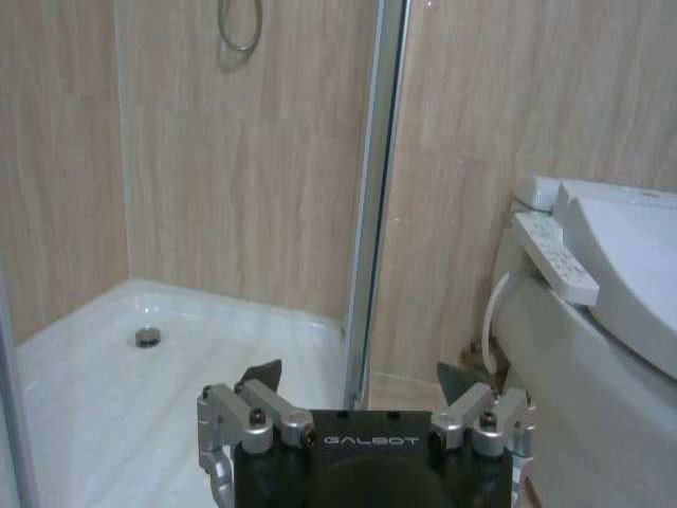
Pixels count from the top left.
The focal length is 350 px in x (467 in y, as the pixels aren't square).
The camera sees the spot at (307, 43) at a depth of 1033 mm.
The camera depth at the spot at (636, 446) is 583 mm.
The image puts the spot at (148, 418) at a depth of 824 mm.
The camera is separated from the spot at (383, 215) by 724 mm.
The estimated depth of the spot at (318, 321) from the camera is 1180 mm.
